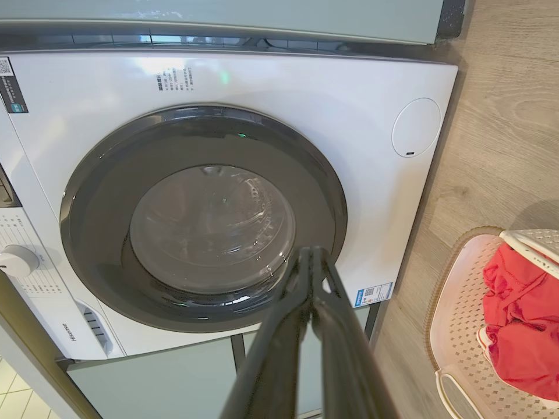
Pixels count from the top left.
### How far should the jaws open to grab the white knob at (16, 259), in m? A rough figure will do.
0.06 meters or so.

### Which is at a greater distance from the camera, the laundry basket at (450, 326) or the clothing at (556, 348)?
The laundry basket is more distant.

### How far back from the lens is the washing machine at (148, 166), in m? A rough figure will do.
The washing machine at (148, 166) sits about 0.45 meters away.

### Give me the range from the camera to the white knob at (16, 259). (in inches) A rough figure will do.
18 inches.

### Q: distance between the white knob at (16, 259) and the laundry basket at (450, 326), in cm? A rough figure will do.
About 74 centimeters apart.

